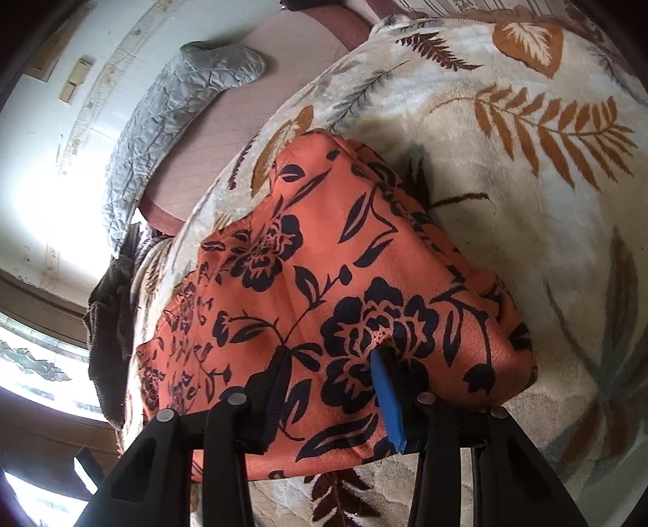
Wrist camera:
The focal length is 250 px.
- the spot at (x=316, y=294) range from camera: 15 cm
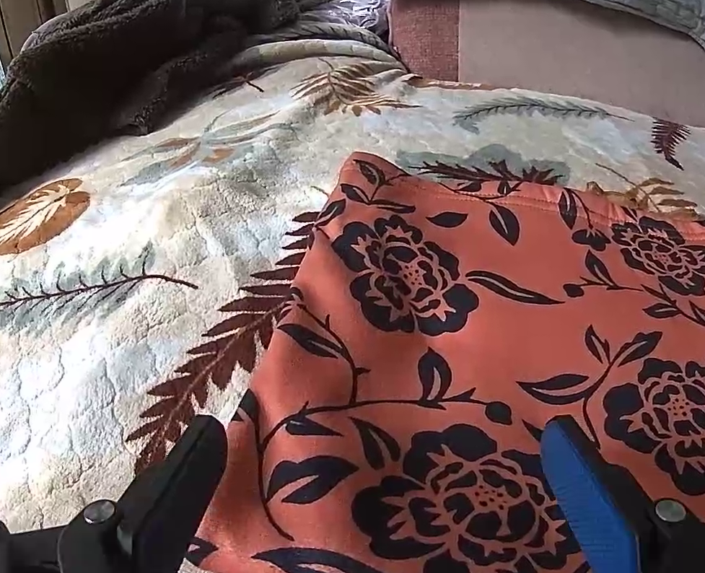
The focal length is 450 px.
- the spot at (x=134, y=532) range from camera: 6 cm
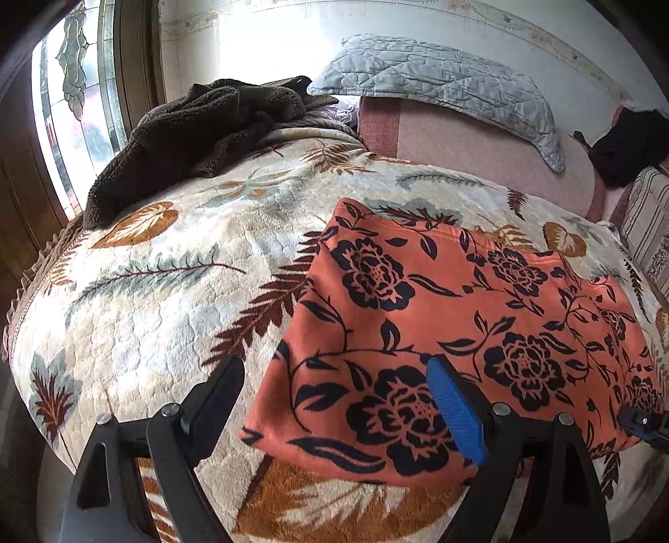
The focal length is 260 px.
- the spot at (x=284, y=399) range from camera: 13 cm
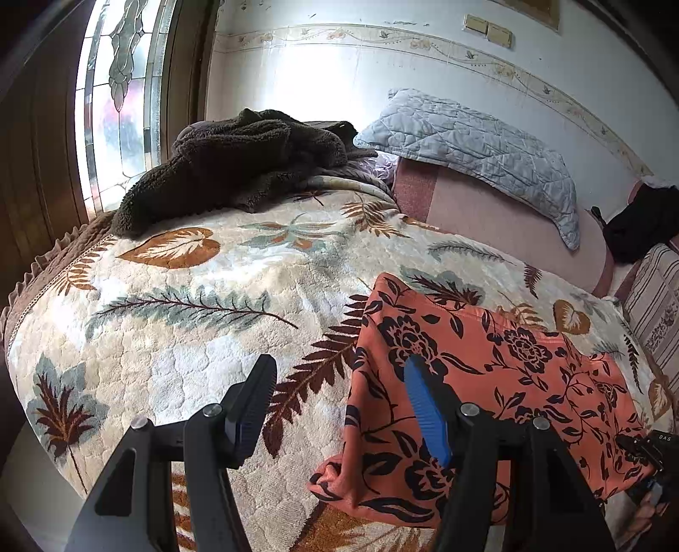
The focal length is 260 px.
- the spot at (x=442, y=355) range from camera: 24 cm
